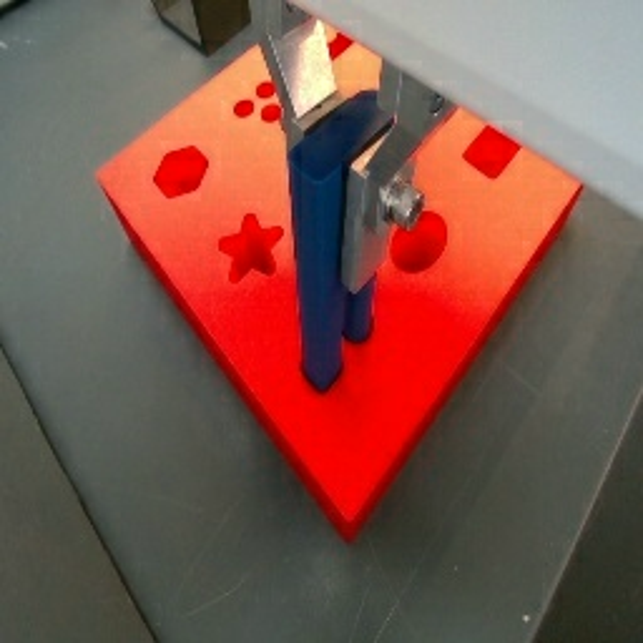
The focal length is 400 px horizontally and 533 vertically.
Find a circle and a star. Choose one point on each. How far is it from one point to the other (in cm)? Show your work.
Circle: at (415, 239), depth ≈ 22.9 cm
Star: at (247, 244), depth ≈ 22.8 cm
Gap across the image ≈ 9.8 cm
Depth gap = 22.9 - 22.8 = 0.1 cm
Distance = √(gap across the image² + depth gap²) = √(9.8² + 0.1²) = 9.8 cm
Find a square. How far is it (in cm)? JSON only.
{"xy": [493, 154], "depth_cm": 24.9}
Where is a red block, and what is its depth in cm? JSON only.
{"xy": [403, 378], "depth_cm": 18.7}
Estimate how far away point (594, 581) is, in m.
0.177
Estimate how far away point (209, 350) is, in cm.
25.0
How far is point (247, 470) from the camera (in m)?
0.224
